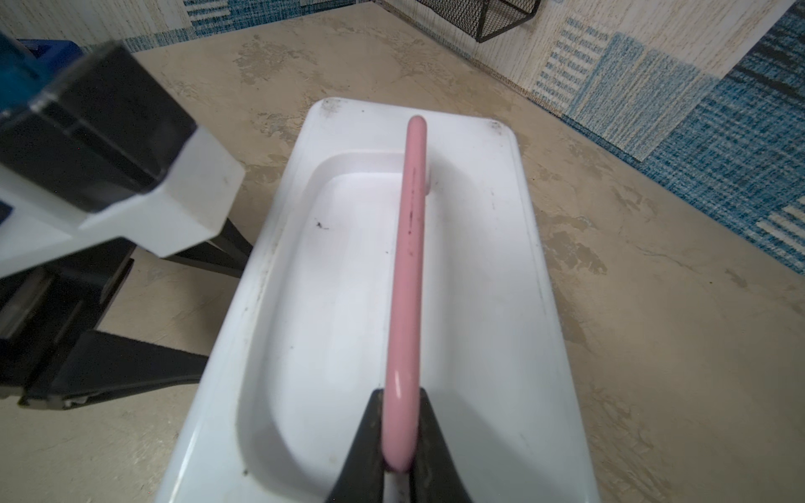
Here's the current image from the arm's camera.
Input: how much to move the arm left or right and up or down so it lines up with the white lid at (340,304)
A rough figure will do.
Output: 1 inch to the left and 0 inches up to line up with the white lid at (340,304).
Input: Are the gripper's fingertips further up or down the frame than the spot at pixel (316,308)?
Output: In the frame, the gripper's fingertips appear further down.
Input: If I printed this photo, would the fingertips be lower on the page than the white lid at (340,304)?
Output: Yes.
